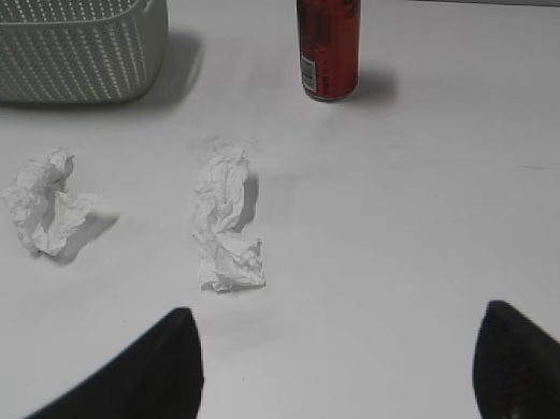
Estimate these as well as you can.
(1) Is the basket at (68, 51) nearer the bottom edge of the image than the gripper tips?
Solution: No
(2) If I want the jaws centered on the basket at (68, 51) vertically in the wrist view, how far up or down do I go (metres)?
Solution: Up 0.032 m
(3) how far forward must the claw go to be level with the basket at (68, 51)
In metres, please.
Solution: 0.376 m
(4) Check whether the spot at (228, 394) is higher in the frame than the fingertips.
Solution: No
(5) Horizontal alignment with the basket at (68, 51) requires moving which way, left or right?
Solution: Left
